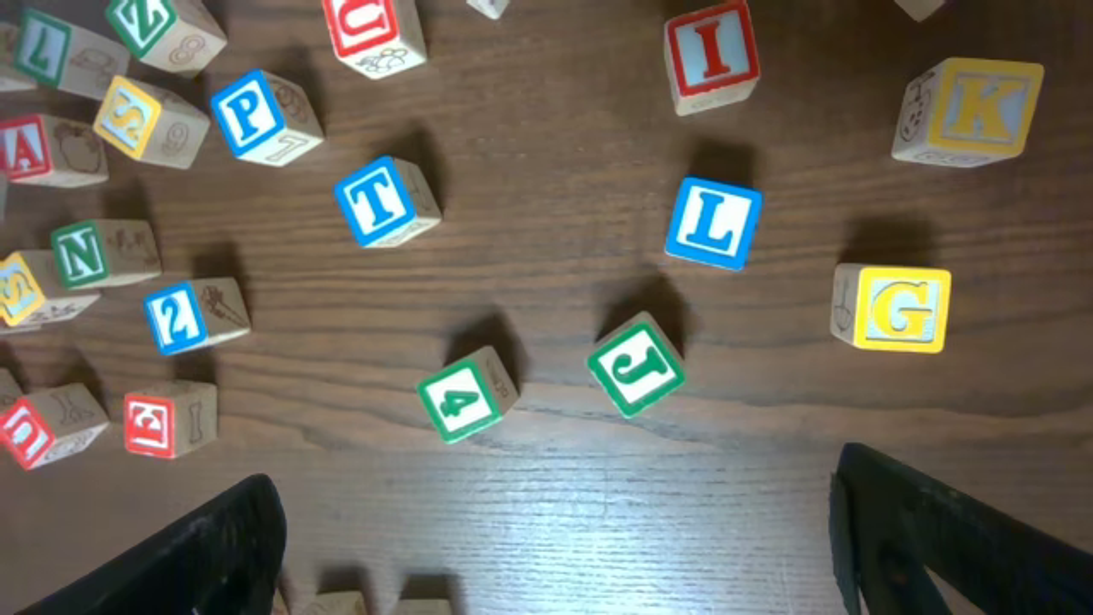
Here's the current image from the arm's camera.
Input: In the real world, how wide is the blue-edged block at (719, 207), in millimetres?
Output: Somewhere near 31 millimetres.
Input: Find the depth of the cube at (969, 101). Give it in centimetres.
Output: The camera is 18.7 centimetres from the cube at (969, 101).
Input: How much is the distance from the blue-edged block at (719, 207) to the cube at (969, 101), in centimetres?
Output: About 8.8 centimetres, straight-line.
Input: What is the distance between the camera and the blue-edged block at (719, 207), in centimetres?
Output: That's 20.7 centimetres.
